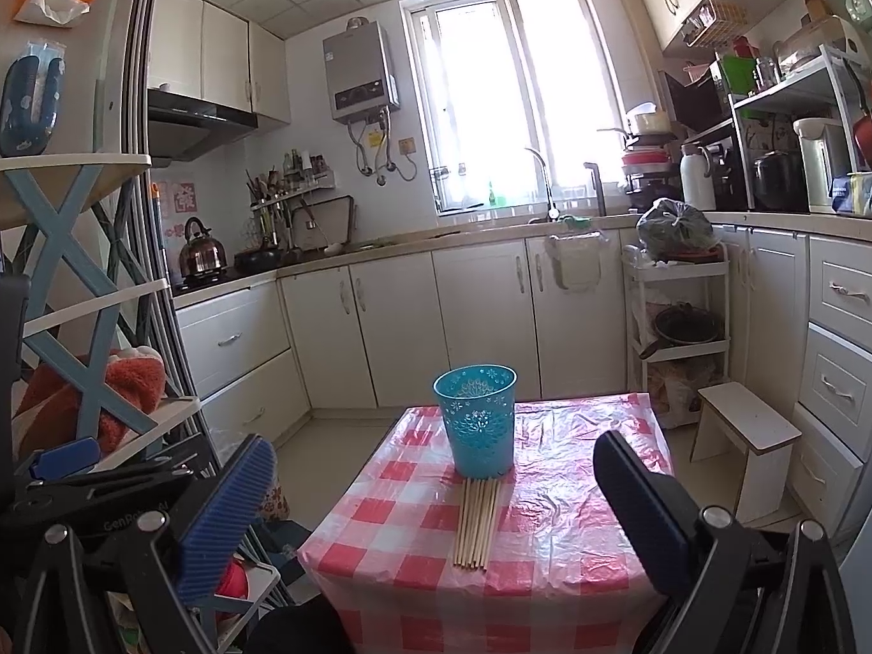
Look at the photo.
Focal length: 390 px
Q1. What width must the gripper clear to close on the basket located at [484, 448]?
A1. ~10.9 centimeters

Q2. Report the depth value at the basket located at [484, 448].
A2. ~58.8 centimeters

